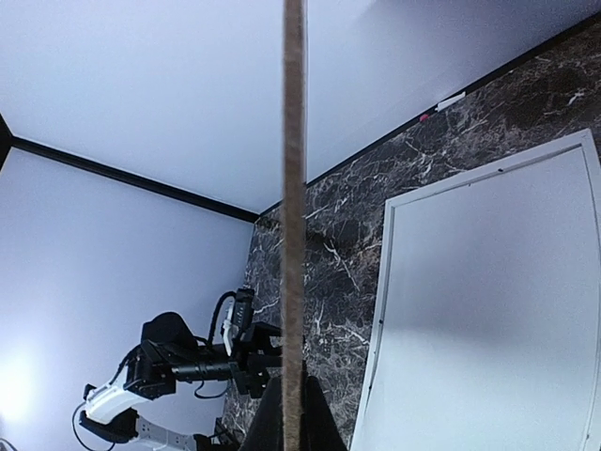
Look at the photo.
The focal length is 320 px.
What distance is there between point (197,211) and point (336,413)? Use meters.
0.817 m
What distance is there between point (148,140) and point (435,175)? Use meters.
0.692 m
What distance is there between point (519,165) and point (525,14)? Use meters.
0.217 m
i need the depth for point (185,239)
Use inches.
41.0 in
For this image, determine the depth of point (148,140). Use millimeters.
772 mm
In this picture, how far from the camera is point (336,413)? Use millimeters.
476 mm
